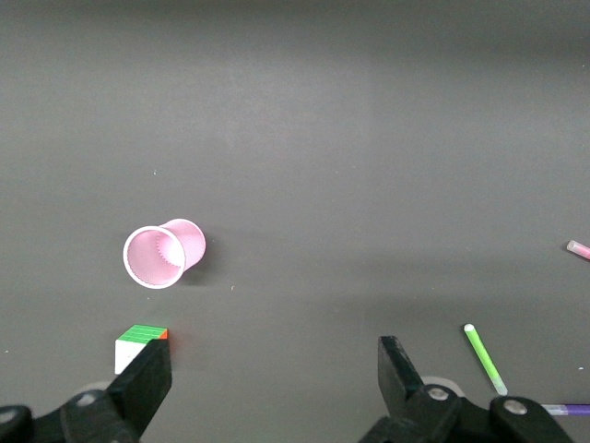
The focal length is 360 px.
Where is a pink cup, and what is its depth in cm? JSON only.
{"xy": [159, 253], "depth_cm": 56.8}
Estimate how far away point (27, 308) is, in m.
0.635
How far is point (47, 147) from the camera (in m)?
0.583
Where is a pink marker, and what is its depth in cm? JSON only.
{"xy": [574, 246], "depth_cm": 53.4}
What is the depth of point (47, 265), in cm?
61.8
